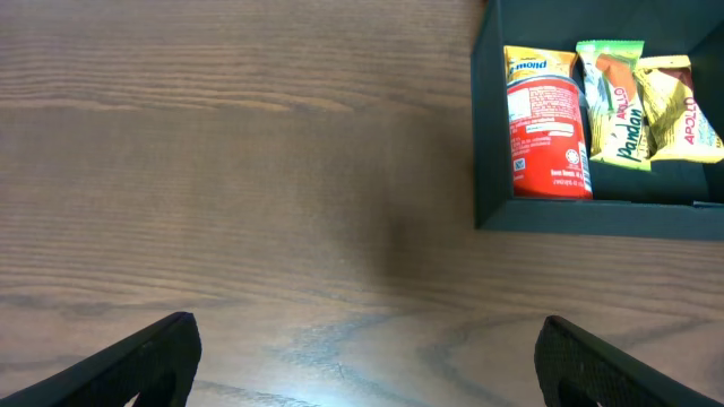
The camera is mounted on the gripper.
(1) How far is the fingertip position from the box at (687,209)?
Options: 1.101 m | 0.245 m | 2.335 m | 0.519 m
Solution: 0.245 m
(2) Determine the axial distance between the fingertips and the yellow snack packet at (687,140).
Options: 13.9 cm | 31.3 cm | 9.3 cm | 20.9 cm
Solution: 20.9 cm
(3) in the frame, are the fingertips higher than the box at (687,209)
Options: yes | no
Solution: no
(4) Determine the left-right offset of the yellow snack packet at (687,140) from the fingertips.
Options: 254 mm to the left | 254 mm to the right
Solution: 254 mm to the right
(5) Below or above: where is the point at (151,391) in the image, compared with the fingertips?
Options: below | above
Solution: below
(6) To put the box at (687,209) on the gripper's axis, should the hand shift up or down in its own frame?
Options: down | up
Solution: down
